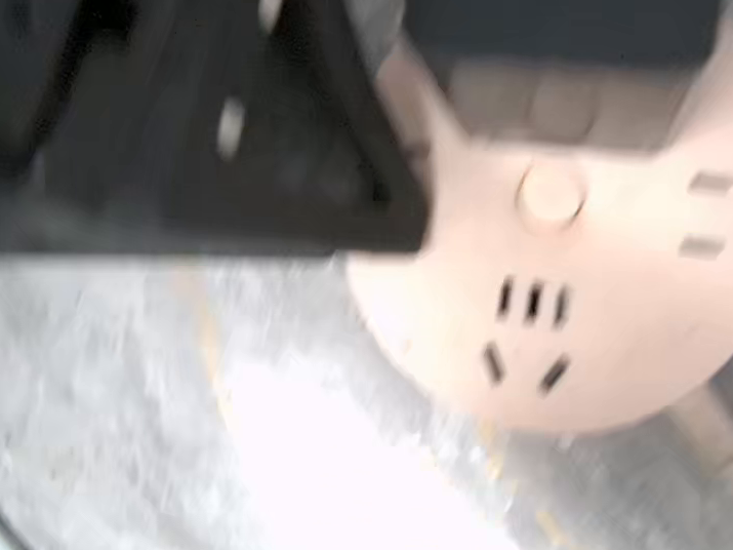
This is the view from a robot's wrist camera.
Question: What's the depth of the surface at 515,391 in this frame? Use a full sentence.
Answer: In camera coordinates, the surface at 515,391 has a depth of 6.1in.

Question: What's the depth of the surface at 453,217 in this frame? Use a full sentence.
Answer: In camera coordinates, the surface at 453,217 has a depth of 6.4in.

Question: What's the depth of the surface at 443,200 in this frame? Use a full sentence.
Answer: In camera coordinates, the surface at 443,200 has a depth of 6.4in.

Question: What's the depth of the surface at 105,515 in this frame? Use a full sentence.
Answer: In camera coordinates, the surface at 105,515 has a depth of 8.4in.

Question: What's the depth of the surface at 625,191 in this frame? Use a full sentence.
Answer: In camera coordinates, the surface at 625,191 has a depth of 5.9in.

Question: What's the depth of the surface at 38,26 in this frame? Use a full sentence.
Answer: In camera coordinates, the surface at 38,26 has a depth of 3.4in.

